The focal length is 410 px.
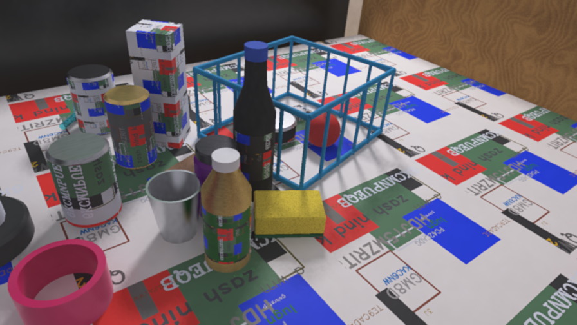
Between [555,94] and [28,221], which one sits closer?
[28,221]

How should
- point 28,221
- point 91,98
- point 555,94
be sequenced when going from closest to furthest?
1. point 28,221
2. point 91,98
3. point 555,94

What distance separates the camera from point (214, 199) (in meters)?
0.445

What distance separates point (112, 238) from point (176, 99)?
0.251 metres

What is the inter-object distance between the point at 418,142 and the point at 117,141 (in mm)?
546

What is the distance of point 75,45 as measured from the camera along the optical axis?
0.964 meters

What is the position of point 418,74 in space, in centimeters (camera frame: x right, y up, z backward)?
(35.2, 23.8, -111.1)

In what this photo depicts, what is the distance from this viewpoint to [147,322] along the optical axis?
442mm

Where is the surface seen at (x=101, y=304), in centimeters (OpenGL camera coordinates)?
(-20.1, -15.2, -44.0)

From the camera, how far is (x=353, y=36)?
1361mm

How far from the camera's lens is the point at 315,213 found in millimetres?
554

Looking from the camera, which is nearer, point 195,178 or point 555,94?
point 195,178

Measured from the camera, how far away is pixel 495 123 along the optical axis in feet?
2.941

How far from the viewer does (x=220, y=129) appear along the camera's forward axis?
31.29 inches

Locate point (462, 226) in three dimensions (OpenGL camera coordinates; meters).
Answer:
(0.258, -0.095, -0.606)

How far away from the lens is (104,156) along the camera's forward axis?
514mm

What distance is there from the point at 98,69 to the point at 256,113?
357 mm

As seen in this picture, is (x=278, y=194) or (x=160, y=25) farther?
(x=160, y=25)

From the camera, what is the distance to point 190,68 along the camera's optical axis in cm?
103.7

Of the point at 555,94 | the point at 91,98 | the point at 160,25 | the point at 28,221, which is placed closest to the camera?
the point at 28,221

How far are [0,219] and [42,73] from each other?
577 millimetres

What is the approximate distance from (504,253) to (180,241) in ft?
1.447

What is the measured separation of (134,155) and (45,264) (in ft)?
0.752
